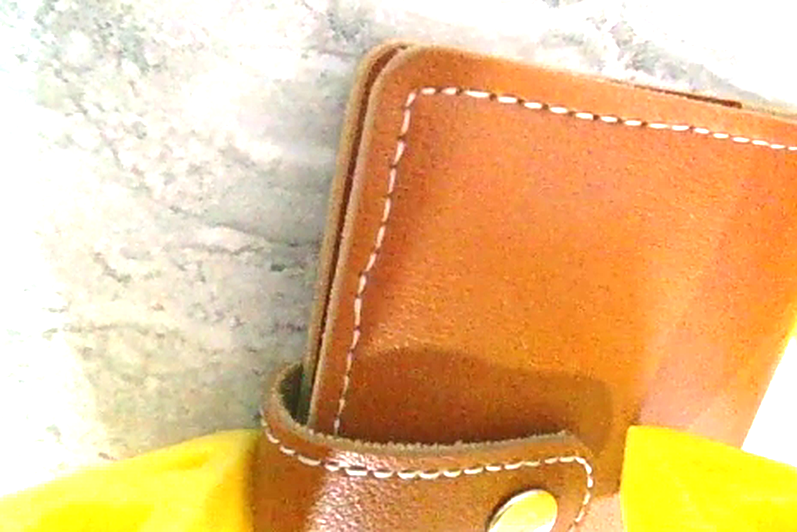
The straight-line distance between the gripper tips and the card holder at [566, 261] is 4cm.
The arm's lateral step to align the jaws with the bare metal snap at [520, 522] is 1cm to the right.
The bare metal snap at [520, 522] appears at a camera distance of 8cm.
